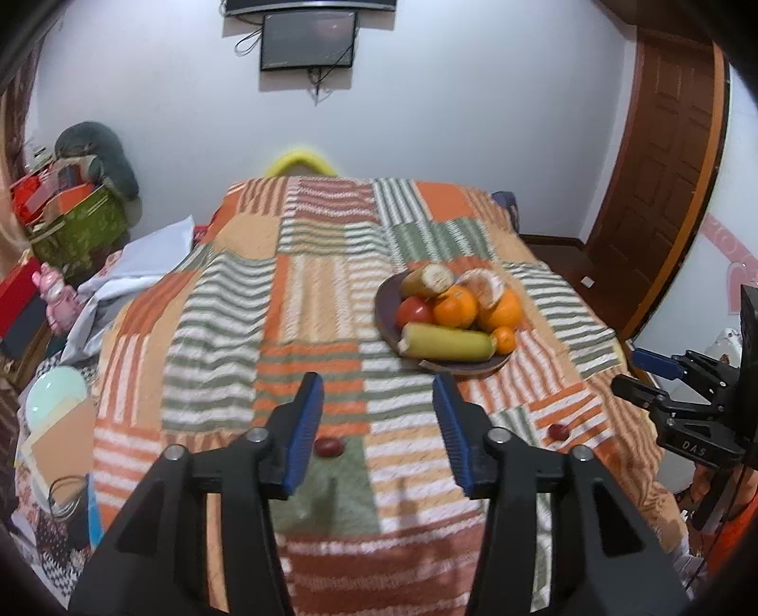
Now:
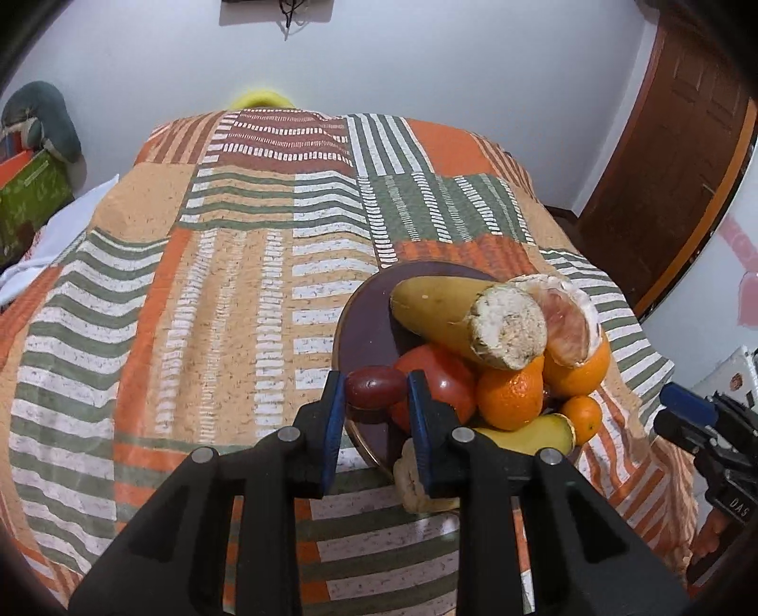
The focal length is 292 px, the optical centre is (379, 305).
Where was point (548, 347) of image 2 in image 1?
[477, 301]
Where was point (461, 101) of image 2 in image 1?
[466, 149]
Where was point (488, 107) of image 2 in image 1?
[490, 152]
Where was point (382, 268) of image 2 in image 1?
[397, 273]
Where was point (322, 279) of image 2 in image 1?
[366, 280]
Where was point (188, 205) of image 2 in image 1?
[282, 241]
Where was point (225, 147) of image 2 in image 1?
[297, 206]
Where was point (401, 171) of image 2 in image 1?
[410, 220]
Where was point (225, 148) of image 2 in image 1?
[297, 207]
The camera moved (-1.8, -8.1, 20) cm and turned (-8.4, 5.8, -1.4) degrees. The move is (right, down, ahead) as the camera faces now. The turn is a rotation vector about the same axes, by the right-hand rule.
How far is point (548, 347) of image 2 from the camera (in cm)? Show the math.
In image 1: (477, 301)
Lens distortion: too large to triangulate
Depth by eye: about 16.2 cm
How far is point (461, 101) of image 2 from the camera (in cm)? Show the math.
In image 1: (466, 149)
Lens distortion: too large to triangulate
Depth by eye: about 104.8 cm
